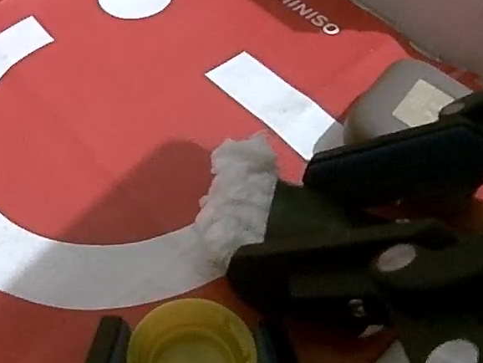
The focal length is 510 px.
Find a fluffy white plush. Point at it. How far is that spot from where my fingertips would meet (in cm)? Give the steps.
Where the fingertips would meet: pixel (191, 335), depth ~ 13.1 cm
Fluffy white plush: pixel (234, 212), depth ~ 12.9 cm
Forward = object depth - fingertip depth = 12.9 - 13.1 = -0.2 cm
Right of the fingertips ~ 1.1 cm
Down from the fingertips ~ -3.2 cm
Total distance = sqrt(forward**2 + right**2 + down**2) = sqrt((-0.2)**2 + 1.1**2 + (-3.2)**2) = 3.4 cm
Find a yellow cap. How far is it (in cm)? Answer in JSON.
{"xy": [192, 352], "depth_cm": 12.0}
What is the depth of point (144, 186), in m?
0.157
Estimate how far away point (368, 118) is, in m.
0.149
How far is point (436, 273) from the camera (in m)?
0.070
